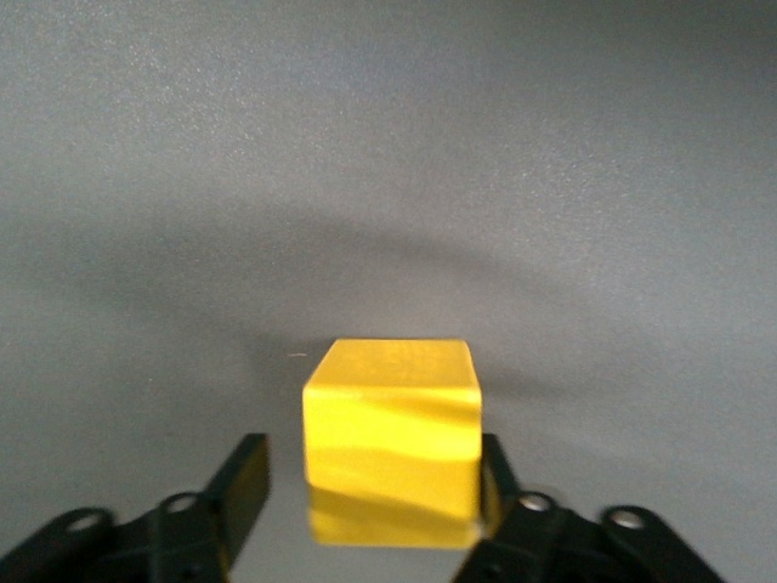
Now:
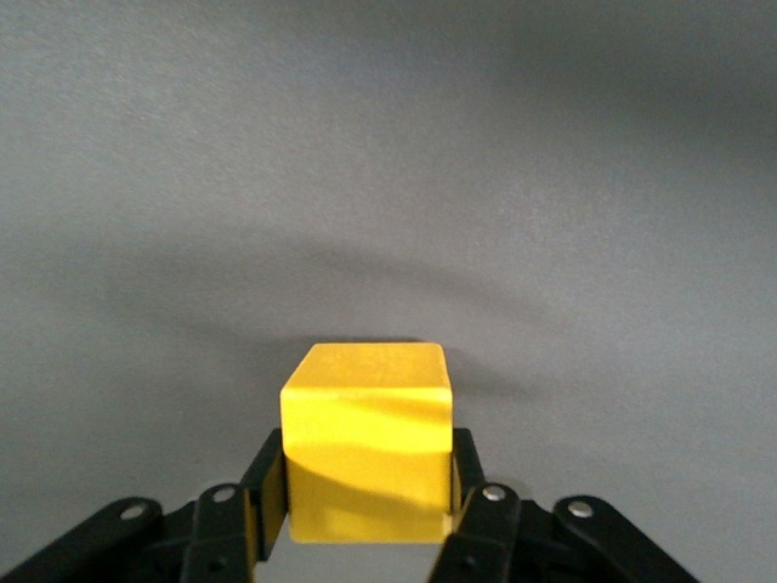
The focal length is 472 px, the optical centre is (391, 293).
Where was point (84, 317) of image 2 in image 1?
[38, 273]
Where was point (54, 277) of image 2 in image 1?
[1, 228]
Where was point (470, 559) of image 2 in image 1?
on the gripper
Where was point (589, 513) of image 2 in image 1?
on the gripper
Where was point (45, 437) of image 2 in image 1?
[1, 408]
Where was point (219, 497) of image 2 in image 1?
on the gripper
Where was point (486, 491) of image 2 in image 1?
on the gripper
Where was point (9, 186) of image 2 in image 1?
out of view
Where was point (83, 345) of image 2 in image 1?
[38, 305]
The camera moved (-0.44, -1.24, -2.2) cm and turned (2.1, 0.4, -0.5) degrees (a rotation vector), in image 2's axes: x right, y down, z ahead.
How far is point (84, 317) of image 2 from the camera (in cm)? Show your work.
Match in image 1: (38, 273)
Lens distortion: small
Corrected for the turn = (38, 273) rotated by (-2.1, -0.4, 0.5) degrees = (33, 287)
Parallax in x = 33 - 84 = -51 px
Pixels from centre = 33 - 391 = -358 px
Depth = (focal length × move right - pixels from centre × move ahead) / parallax = (472 × (-0.44) - (-358) × (-2.2)) / (-51) = (-207.68 - 787.6) / (-51) = -995.28 / (-51) = 19.5 cm
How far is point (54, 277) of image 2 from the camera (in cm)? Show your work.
Match in image 1: (1, 228)
Lens distortion: small
Corrected for the turn = (1, 228) rotated by (-2.1, -0.4, 0.5) degrees = (-2, 242)
Parallax in x = -2 - 54 = -56 px
Pixels from centre = -2 - 391 = -393 px
Depth = (focal length × move right - pixels from centre × move ahead) / parallax = (472 × (-0.44) - (-393) × (-2.2)) / (-56) = (-207.68 - 864.6) / (-56) = -1072.28 / (-56) = 19.1 cm
